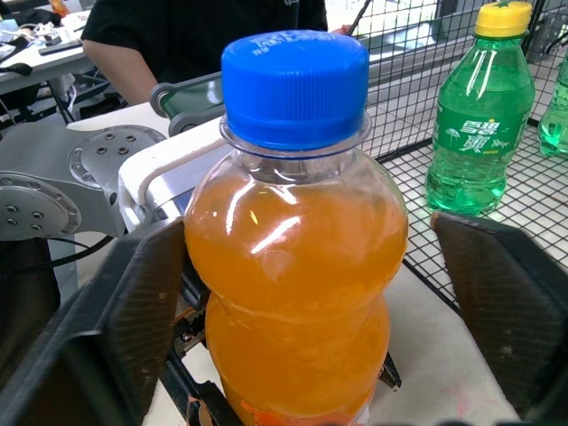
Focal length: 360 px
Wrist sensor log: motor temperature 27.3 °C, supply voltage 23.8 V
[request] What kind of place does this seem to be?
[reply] An indoor workspace or lab
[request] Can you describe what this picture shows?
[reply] A bottle of orange drink with a blue cap stands between two dark gripper fingers, with green bottles, a wire mesh rack, robot arm parts and a person behind it.
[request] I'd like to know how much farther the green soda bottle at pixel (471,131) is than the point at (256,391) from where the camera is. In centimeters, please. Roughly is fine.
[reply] by 14 centimetres
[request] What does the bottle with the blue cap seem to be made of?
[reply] Clear plastic
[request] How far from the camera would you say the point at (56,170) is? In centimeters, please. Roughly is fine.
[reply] About 19 centimetres from the camera.
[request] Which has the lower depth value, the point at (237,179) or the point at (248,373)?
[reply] The point at (237,179) is closer.
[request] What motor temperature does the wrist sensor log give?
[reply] The motor temperature is 27.3 °C.
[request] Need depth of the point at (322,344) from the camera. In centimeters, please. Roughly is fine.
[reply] About 10 centimetres from the camera.
